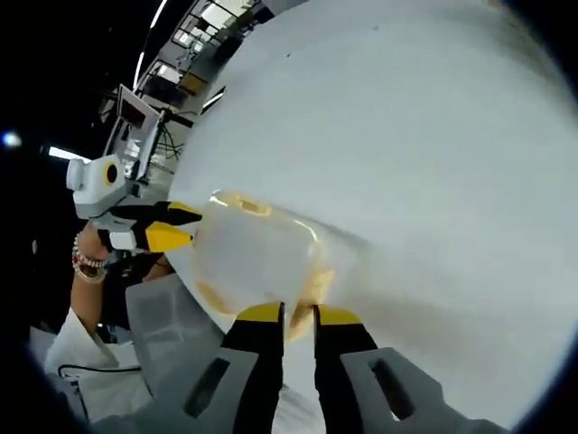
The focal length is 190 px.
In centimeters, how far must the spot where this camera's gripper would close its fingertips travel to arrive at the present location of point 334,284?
6.1

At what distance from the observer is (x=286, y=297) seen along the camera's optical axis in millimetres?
196

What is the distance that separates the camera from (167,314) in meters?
0.336

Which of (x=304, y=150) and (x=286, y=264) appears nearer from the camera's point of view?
(x=286, y=264)

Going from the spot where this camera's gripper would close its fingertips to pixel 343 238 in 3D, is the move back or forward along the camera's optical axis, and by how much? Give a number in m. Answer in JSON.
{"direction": "forward", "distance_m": 0.057}

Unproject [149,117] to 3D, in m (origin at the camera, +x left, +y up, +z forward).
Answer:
(0.610, 0.425, 0.533)

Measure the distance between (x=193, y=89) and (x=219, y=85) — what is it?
4602 mm

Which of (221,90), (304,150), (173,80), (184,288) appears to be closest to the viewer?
(304,150)

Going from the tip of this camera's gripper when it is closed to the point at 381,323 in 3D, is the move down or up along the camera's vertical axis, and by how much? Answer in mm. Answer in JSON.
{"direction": "down", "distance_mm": 39}

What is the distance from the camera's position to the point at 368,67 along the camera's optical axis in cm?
19.5

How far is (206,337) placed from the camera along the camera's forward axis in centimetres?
30.0

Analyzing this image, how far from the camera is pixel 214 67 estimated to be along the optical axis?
328.0 cm

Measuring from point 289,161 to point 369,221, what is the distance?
0.446 feet

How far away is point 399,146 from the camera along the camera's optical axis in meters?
0.162

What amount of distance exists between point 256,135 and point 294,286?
0.259 m

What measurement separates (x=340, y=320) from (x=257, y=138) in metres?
0.303

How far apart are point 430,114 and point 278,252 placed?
0.762 ft

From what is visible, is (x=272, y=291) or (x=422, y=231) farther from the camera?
(x=272, y=291)

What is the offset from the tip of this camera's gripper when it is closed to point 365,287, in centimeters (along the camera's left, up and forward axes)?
(-5.3, -0.7, 3.4)

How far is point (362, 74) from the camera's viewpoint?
199 millimetres

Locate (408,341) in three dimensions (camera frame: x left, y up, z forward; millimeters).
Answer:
(-101, -109, 124)

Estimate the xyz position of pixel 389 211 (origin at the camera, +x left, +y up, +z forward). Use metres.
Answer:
(-0.086, 0.008, 0.161)

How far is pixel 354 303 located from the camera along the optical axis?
0.540 feet

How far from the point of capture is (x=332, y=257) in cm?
18.8

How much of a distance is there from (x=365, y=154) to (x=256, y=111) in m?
0.260

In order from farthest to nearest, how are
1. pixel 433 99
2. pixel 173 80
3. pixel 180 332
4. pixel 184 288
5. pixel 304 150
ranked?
pixel 173 80, pixel 184 288, pixel 180 332, pixel 304 150, pixel 433 99

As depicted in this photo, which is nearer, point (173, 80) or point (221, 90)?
point (221, 90)
